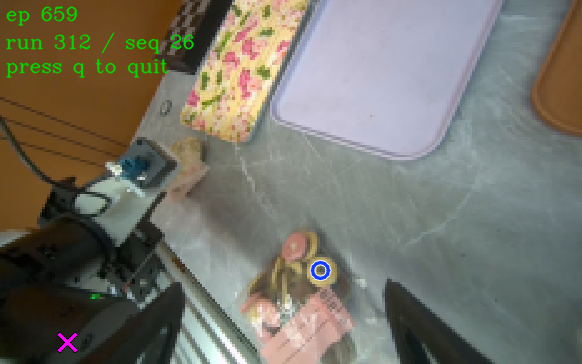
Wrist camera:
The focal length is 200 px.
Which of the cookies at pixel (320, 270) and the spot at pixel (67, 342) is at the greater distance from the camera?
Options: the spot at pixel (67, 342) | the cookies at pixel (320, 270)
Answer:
the cookies at pixel (320, 270)
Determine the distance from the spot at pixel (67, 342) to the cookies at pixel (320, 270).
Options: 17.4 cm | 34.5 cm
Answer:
17.4 cm
